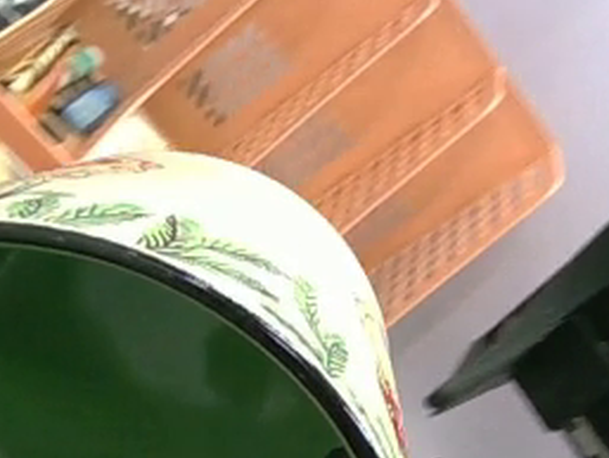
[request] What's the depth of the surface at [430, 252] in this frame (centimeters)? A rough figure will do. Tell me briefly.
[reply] From the viewpoint of this photo, the surface at [430, 252] is 77 centimetres away.
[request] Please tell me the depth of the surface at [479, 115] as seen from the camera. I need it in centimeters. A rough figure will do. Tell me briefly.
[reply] From the lens, the surface at [479, 115] is about 71 centimetres away.
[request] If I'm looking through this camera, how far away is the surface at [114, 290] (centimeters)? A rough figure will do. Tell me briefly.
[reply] The surface at [114, 290] appears at a camera distance of 19 centimetres.
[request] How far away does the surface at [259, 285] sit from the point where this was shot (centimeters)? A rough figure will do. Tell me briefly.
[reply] From the viewpoint of this photo, the surface at [259, 285] is 12 centimetres away.
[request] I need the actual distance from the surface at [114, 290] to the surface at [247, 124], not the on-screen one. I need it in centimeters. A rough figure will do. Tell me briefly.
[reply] A string stretched from the surface at [114, 290] to the surface at [247, 124] would measure 62 centimetres.
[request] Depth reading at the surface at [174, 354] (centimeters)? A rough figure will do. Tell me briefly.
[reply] The surface at [174, 354] appears at a camera distance of 19 centimetres.
